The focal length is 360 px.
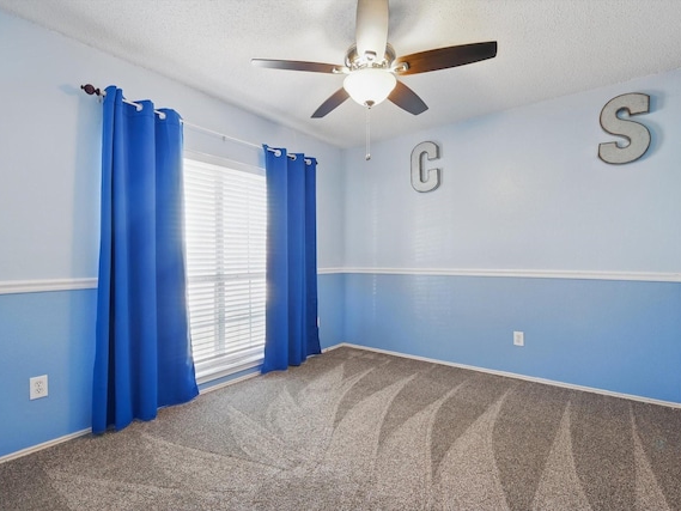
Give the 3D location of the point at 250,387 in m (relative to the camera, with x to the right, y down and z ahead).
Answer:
(-0.71, 1.04, 2.78)

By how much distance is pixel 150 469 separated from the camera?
1698 millimetres

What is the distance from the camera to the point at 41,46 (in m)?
1.90

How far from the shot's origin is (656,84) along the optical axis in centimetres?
251

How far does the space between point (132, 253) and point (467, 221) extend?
2.72 meters

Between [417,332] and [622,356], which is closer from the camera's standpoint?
[622,356]

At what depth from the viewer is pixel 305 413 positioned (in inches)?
92.0

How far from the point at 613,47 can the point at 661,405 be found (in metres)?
2.36

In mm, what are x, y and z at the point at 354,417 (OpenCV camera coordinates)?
(90, 1039, 2288)

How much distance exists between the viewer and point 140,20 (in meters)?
1.88

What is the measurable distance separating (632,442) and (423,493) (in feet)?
4.32

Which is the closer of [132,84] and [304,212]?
[132,84]

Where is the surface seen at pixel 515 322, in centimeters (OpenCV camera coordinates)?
(149, 57, 306)

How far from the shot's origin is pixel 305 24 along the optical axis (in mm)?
1912

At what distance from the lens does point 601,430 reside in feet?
6.95

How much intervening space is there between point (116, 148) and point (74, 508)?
5.92ft

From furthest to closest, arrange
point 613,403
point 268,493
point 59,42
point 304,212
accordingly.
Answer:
point 304,212, point 613,403, point 59,42, point 268,493

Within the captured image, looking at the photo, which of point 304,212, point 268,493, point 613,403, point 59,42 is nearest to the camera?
point 268,493

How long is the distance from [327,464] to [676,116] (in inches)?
123

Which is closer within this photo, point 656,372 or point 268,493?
point 268,493

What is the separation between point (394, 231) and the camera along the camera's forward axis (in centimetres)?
378

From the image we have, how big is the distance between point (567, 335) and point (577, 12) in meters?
2.19

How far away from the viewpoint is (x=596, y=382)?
2704 mm
